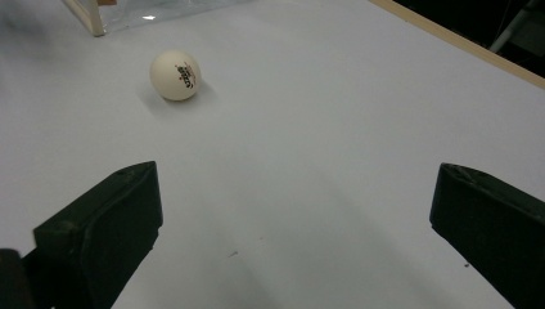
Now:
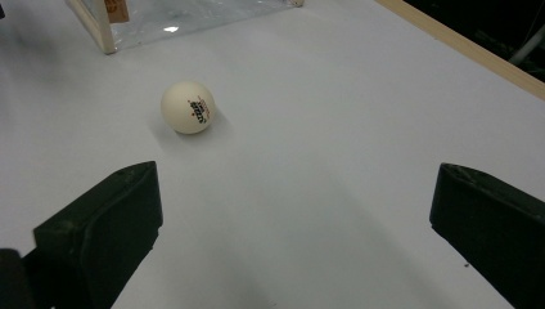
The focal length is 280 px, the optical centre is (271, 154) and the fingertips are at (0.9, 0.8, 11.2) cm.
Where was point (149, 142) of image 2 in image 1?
[140, 109]
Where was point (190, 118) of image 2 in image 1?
[177, 83]
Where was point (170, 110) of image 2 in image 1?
[158, 77]
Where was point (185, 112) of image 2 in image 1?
[173, 77]
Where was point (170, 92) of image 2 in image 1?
[158, 59]
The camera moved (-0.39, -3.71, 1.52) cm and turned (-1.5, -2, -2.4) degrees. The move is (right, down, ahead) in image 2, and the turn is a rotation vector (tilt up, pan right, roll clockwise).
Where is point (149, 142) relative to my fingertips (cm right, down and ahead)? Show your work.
Match in image 1: (140, 109)
Lens distortion: small
Corrected for the turn = (140, 109) rotated by (1.5, 2, 2.4) degrees = (153, 97)
Shift in y = 97 - 142 = -45 px
Pixels from centre = 97 - 154 = -57 px
Depth = (focal length * move down - pixels from centre * move ahead) / shift = (280 * (-3.71) - (-57) * 1.52) / (-45) = (-1038.8 - (-86.64)) / (-45) = -952.16 / (-45) = 21.2 cm
Right of the camera = (x - centre x) * depth / focal length = (149 - 271) * 21.2 / 280 = -9.2 cm
Down from the camera = (y - centre y) * depth / focal length = (142 - 154) * 21.2 / 280 = -0.9 cm
Offset = (right, down, depth) - fingertips = (-9.2, -0.9, 21.2) - (0.9, 0.8, 11.2) = (-10.1, -1.7, 10.0) cm
If I closed now, would that point be between the fingertips? no
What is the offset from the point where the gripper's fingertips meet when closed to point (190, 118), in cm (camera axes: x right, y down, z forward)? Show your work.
Match in image 1: (177, 83)
Lens distortion: small
Corrected for the turn = (177, 83) rotated by (1.5, 2, 2.4) degrees = (190, 72)
Shift in y = 72 - 118 = -46 px
Pixels from centre = 72 - 154 = -82 px
Depth = (focal length * move down - pixels from centre * move ahead) / shift = (280 * (-3.71) - (-82) * 1.52) / (-46) = (-1038.8 - (-124.64)) / (-46) = -914.16 / (-46) = 19.9 cm
Right of the camera = (x - centre x) * depth / focal length = (190 - 271) * 19.9 / 280 = -5.8 cm
Down from the camera = (y - centre y) * depth / focal length = (118 - 154) * 19.9 / 280 = -2.6 cm
Offset = (right, down, depth) - fingertips = (-5.8, -2.6, 19.9) - (0.9, 0.8, 11.2) = (-6.7, -3.4, 8.7) cm
If I closed now, would that point be between the fingertips? no
